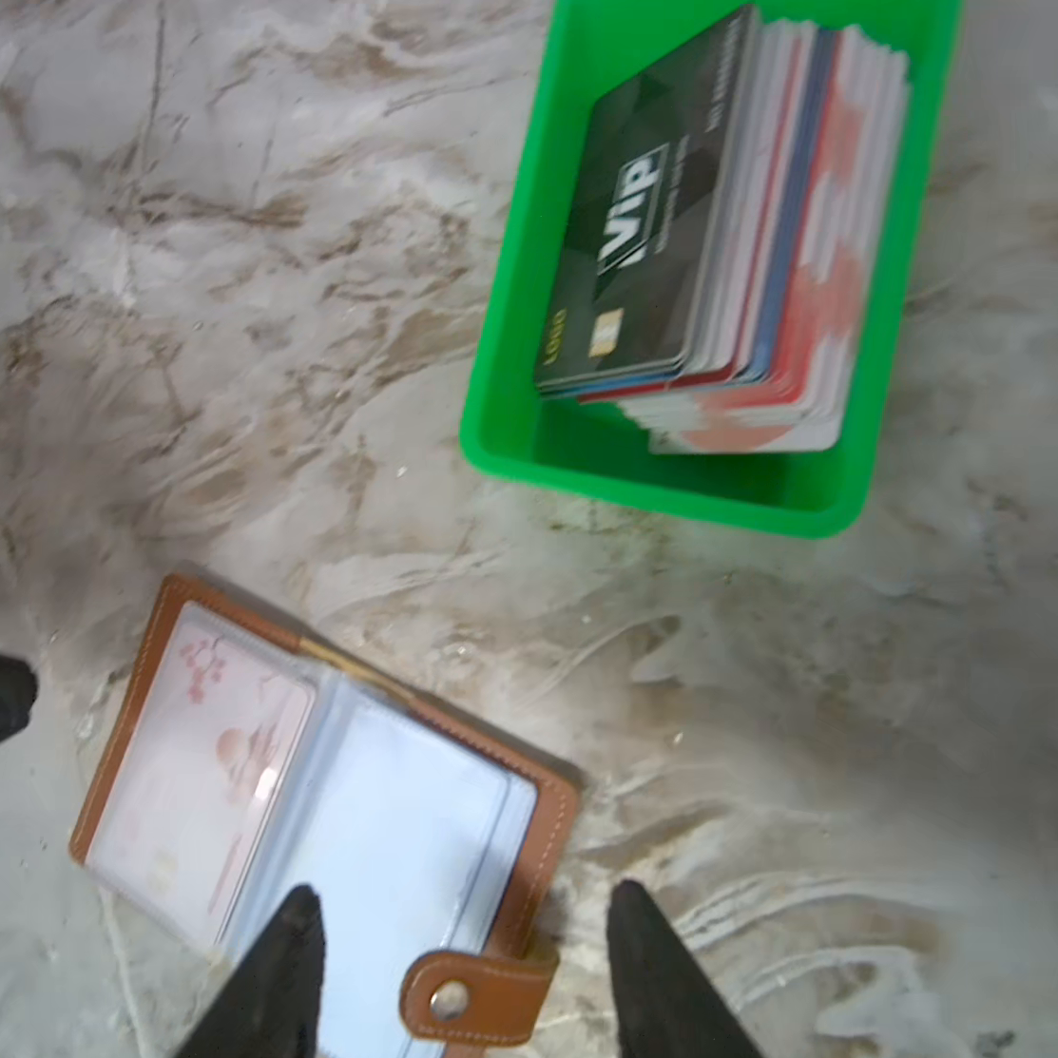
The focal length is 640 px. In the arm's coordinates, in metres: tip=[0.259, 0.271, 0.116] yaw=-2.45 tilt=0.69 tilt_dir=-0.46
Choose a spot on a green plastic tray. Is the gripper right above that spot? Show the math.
Green plastic tray: at (519, 287)
Spot straight below the gripper: (563, 791)
Offset right in the image ≈ -0.003 m
Offset up in the image ≈ 0.128 m
Image right, in the arm's axes = (cos(yaw), sin(yaw)) = (cos(-2.45), sin(-2.45)) = (-0.770, -0.638)
Image up, in the arm's axes = (-sin(yaw), cos(yaw)) = (0.638, -0.770)
Move = offset right × image right + offset up × image up = -0.003 × (-0.770, -0.638) + 0.128 × (0.638, -0.770) = (0.084, -0.097) m
New position = tip + move = (0.259, 0.271) + (0.084, -0.097) = (0.343, 0.174) m
Distance to move = √(0.084² + (-0.097)²) = 0.128 m
Lined up (within 0.02 m)? 0.128 ≥ 0.02, so no
